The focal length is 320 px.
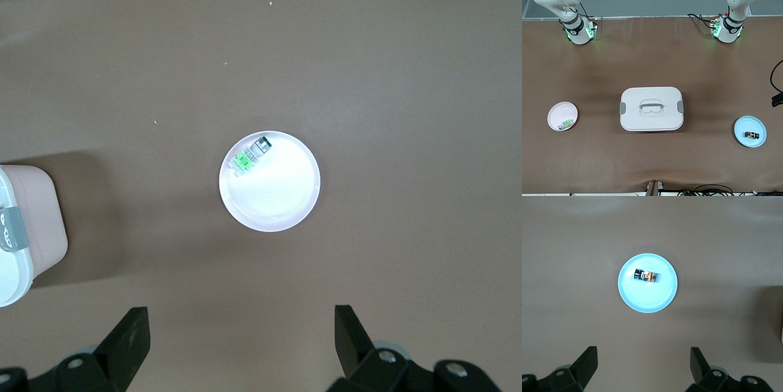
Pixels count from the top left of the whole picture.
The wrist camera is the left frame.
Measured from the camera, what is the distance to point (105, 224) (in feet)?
2.021

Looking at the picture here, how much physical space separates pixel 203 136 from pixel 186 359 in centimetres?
45.9

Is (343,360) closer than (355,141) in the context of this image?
Yes

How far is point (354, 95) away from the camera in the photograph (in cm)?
56.4

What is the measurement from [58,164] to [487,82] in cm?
80.4

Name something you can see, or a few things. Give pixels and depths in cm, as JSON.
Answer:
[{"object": "pink plate", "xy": [278, 200], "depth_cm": 59.5}]

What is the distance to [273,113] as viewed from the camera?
1.884ft

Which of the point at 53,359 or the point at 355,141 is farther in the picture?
the point at 53,359

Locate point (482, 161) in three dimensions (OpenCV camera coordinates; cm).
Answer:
(40.2, -6.6, 57.3)

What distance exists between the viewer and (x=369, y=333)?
630 mm

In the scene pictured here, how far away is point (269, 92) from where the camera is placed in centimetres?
56.9

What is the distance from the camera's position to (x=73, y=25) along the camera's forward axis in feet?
1.848

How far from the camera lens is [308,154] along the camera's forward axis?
0.572 metres

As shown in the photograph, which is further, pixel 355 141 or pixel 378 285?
pixel 378 285

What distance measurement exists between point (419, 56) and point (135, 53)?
50.7 cm

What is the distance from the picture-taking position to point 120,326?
0.129 m

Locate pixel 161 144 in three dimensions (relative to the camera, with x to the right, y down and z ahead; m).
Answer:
(-0.190, -0.099, 0.589)

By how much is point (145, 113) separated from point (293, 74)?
10.99 inches
